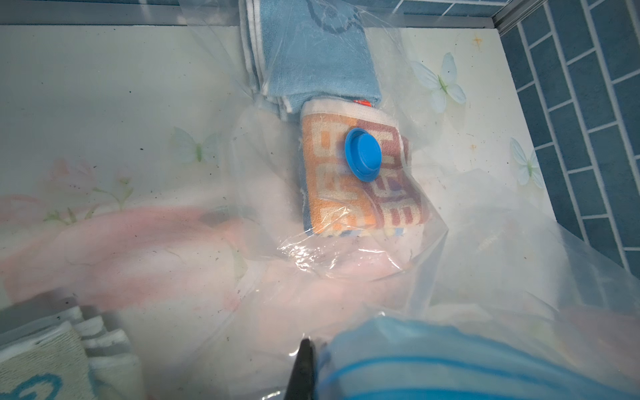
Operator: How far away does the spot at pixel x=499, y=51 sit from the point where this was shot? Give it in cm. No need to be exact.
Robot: 43 centimetres
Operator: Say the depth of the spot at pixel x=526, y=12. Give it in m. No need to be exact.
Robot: 0.42 metres
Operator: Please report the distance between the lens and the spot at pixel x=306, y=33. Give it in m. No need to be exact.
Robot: 0.24 metres
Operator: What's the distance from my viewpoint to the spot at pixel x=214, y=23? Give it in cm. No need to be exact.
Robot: 23 centimetres
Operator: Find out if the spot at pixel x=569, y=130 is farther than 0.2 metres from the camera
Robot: Yes
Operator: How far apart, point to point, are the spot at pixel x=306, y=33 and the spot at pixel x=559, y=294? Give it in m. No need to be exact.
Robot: 0.60 metres
